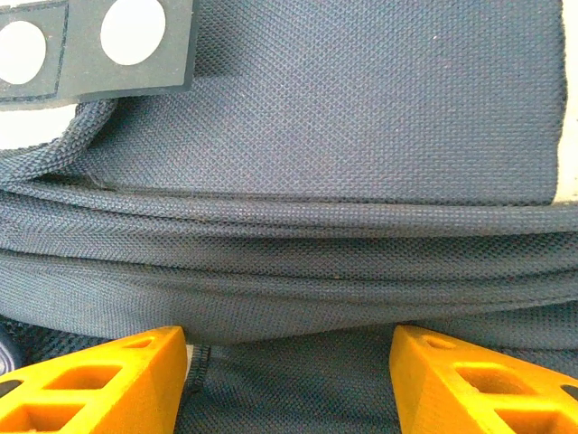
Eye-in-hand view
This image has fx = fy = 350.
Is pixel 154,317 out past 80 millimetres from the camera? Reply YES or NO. YES
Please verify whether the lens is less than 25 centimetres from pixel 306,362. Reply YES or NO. YES
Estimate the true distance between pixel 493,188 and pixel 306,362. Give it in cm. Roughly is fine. 7 centimetres
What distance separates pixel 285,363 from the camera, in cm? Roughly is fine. 11 centimetres
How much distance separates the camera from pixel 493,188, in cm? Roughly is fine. 8 centimetres
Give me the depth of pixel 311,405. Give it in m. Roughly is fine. 0.10 metres
